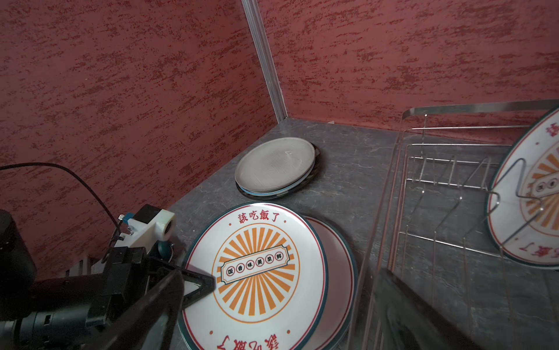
the top plate located at (278, 162) offset from the gripper tips along pointing direction - 40.2 cm
the dish rack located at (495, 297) offset from the gripper tips along pointing direction - 7.2 cm
TCP correction for the dish rack - 24.9 cm right / 13.0 cm down
the top plate located at (278, 162) left/right from fingers - 1.2 cm right
